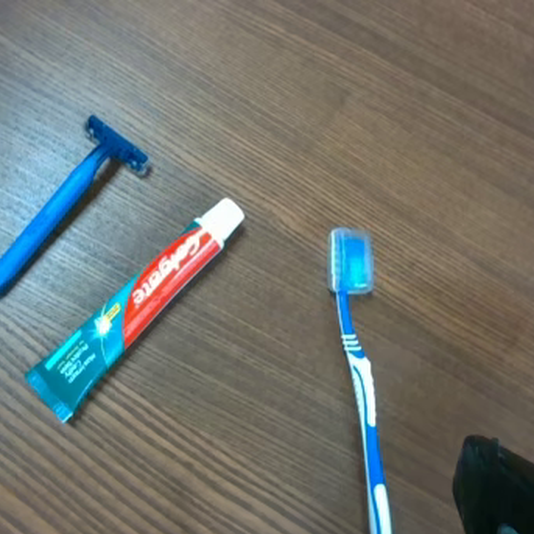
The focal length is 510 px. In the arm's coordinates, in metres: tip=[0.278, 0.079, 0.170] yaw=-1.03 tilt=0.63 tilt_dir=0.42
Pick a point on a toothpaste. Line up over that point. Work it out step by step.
Toothpaste: pixel (133, 312)
Spot straight below the gripper: (183, 399)
Offset right in the image: about -0.028 m
Offset up in the image: about 0.045 m
Image right, in the arm's axes = (cos(yaw), sin(yaw)) = (cos(-1.03), sin(-1.03)) = (0.515, -0.857)
Image up, in the arm's axes = (-sin(yaw), cos(yaw)) = (0.857, 0.515)
Move = offset right * image right + offset up * image up = -0.028 * (0.515, -0.857) + 0.045 * (0.857, 0.515) = (0.024, 0.047) m
New position = tip + move = (0.278, 0.079) + (0.024, 0.047) = (0.302, 0.126) m
Distance to move = sqrt(0.024^2 + 0.047^2) = 0.053 m
Lined up already (within 0.02 m)? 0.053 >= 0.02, so no
